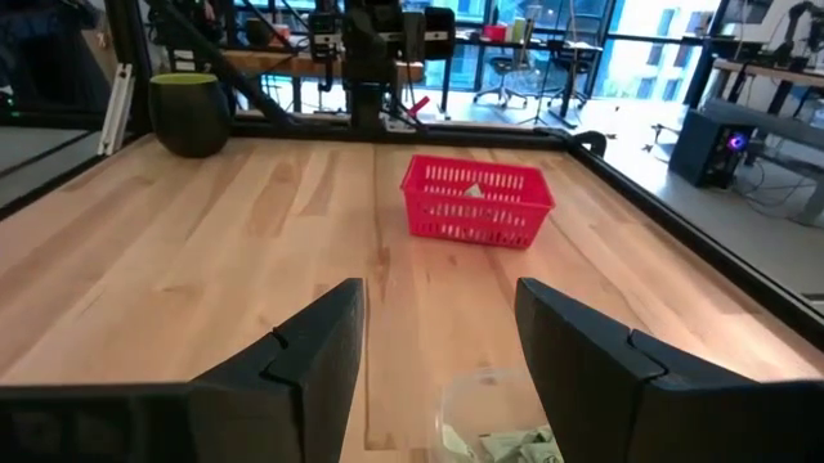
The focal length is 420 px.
**Question:** Teleop here, how wide is the basket at (x=496, y=219) so I can set the jaws?
[A] 25 cm [B] 44 cm [C] 14 cm [D] 79 cm
**Answer:** C

**Question:** How far from the camera would you say the basket at (x=496, y=219) is?
[A] 148 cm [B] 63 cm [C] 41 cm [D] 97 cm
**Answer:** C

